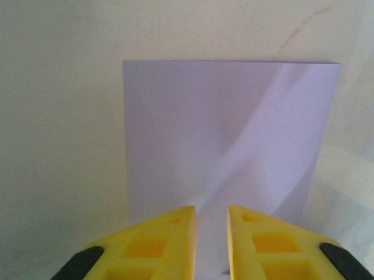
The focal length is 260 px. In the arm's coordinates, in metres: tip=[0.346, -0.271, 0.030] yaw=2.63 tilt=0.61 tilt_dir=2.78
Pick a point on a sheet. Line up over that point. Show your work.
Sheet: at (226, 124)
Spot straight below the gripper: (196, 204)
Error right in the picture ≈ 0.013 m
Error up in the picture ≈ 0.032 m
Picture right, in the arm's axes = (cos(yaw), sin(yaw)) = (cos(2.63), sin(2.63)) = (-0.872, 0.490)
Picture up, in the arm's axes = (-sin(yaw), cos(yaw)) = (-0.490, -0.872)
Move = error right * picture right + error up * picture up = 0.013 * (-0.872, 0.490) + 0.032 * (-0.490, -0.872) = (-0.027, -0.022) m
Target = tip + move = (0.346, -0.271) + (-0.027, -0.022) = (0.319, -0.293) m
Length of the move = sqrt((-0.027)^2 + (-0.022)^2) = 0.035 m
Lined up before moving (within 0.02 m)? 0.035 >= 0.02, so no
